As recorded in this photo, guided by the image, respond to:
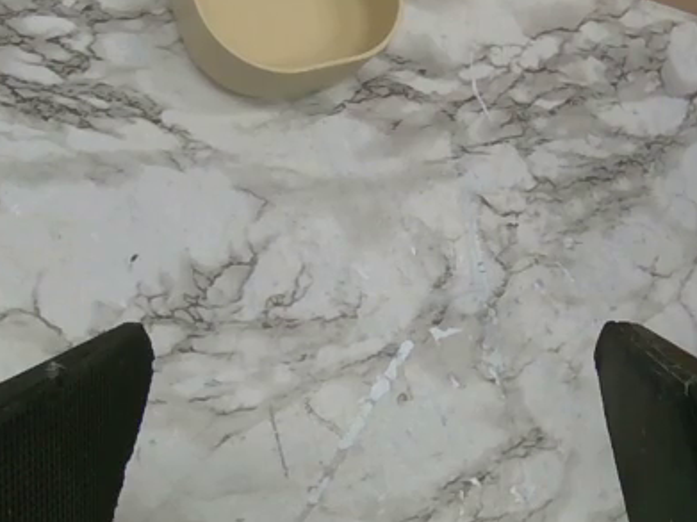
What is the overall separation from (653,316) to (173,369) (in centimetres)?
27.7

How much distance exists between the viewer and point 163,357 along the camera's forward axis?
0.343m

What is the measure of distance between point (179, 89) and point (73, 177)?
0.206 feet

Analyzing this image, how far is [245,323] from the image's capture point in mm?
358

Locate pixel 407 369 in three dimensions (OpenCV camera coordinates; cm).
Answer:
(3.0, 5.4, 38.4)

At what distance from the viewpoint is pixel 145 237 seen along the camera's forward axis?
0.348m

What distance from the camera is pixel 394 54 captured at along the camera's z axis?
1.344 feet

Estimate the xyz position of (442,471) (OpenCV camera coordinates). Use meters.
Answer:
(0.047, 0.104, 0.382)

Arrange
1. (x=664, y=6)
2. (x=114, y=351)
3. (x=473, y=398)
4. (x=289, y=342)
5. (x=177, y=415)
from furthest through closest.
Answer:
(x=664, y=6), (x=473, y=398), (x=289, y=342), (x=177, y=415), (x=114, y=351)

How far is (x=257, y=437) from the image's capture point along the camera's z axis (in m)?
0.352

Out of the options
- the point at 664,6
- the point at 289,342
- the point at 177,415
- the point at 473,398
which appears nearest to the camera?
the point at 177,415

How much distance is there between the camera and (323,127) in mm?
388

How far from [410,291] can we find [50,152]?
178 millimetres

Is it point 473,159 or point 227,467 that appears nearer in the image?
point 227,467

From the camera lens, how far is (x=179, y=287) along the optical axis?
35.0cm

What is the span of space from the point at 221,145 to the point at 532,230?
0.175 metres

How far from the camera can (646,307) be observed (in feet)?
1.462

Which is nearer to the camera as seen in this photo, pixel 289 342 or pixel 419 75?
pixel 289 342

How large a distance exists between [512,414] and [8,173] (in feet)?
0.869

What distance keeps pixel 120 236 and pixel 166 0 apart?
115mm

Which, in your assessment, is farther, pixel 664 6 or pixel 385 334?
pixel 664 6

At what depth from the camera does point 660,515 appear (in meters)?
0.114

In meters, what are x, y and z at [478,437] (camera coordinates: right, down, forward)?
(0.067, 0.090, 0.392)
